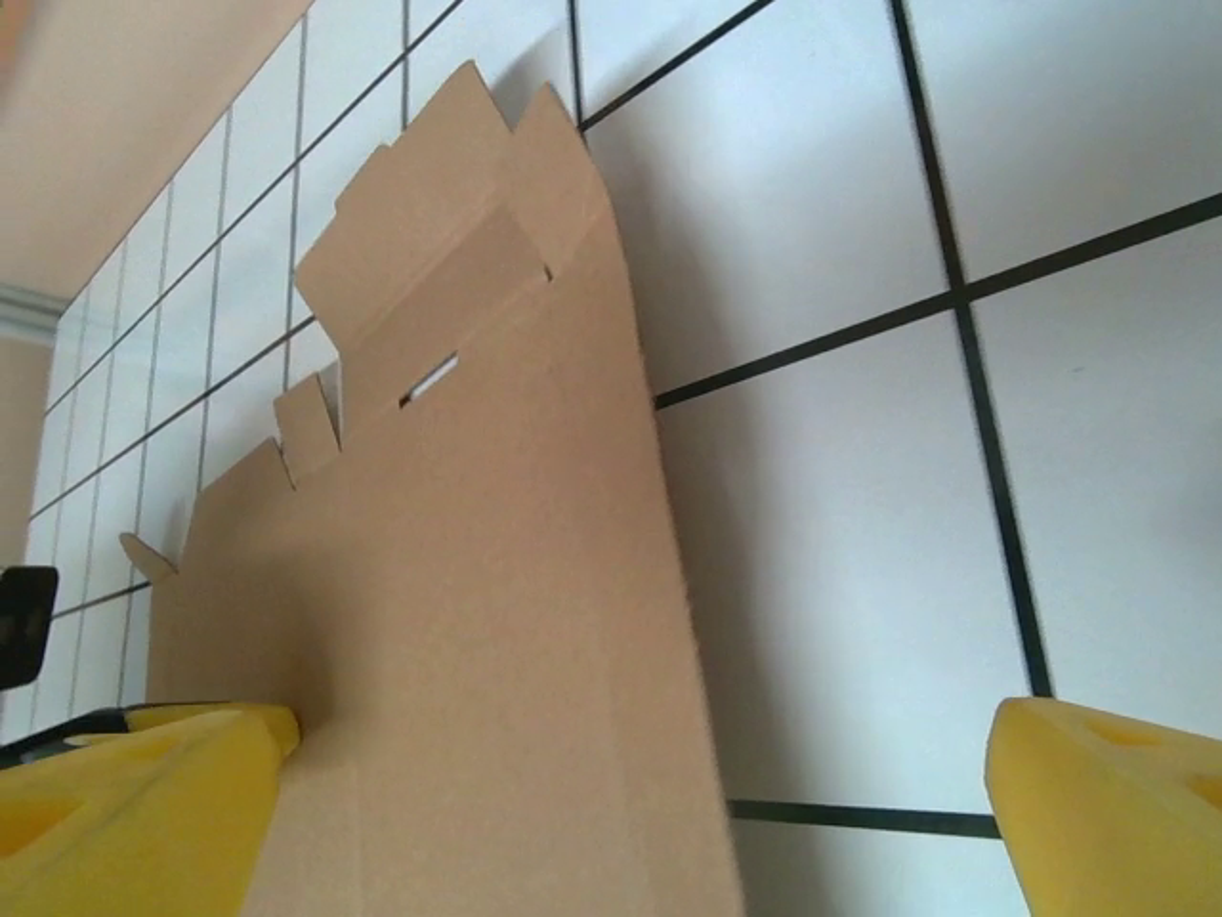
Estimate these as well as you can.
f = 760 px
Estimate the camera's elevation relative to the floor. It's 0.154 metres up.
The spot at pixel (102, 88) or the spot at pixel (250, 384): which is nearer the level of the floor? It's the spot at pixel (250, 384).
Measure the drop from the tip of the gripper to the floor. The drop is 0.079 metres.
